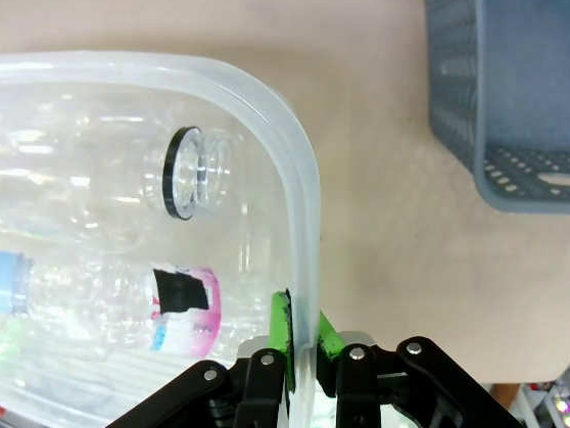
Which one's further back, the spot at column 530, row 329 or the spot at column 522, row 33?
The spot at column 530, row 329.
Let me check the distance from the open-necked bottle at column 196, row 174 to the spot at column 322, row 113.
Around 107 mm.
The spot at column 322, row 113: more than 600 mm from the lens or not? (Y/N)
N.
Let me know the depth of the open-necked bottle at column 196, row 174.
Around 252 mm.
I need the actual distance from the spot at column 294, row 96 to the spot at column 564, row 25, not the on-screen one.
Around 250 mm.
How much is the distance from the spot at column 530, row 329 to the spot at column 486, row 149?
Around 231 mm.
